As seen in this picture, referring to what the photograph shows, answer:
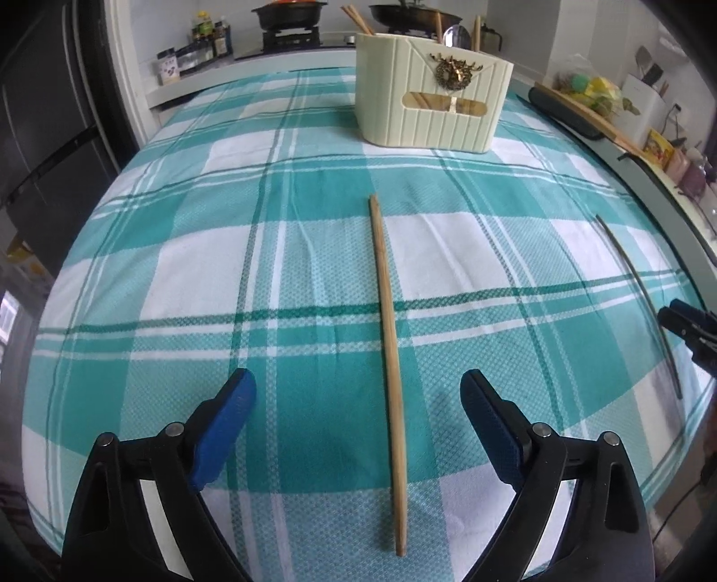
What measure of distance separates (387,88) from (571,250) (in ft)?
0.735

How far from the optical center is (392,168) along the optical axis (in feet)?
0.770

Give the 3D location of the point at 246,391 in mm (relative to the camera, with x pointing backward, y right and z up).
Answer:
(-104, -46, -40)

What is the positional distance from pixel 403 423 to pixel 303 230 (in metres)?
0.137

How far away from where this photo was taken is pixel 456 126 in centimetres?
24.0

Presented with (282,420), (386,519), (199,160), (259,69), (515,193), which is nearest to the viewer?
(386,519)

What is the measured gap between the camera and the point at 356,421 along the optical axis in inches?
4.68

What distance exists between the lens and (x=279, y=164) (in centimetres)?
23.6

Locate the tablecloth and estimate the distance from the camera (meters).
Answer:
[179,278], 0.162 meters

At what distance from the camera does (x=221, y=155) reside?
0.255 meters

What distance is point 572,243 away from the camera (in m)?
0.194

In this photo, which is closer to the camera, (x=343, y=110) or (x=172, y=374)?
(x=172, y=374)

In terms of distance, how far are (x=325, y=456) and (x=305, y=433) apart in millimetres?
14

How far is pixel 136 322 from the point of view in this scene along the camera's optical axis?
0.142 meters

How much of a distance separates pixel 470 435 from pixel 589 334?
120 mm

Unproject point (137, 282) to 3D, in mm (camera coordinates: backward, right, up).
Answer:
(-159, -163, 11)

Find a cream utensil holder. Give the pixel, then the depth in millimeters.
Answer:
(429,104), 220 millimeters

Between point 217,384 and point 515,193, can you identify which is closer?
point 217,384

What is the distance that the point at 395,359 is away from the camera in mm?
136
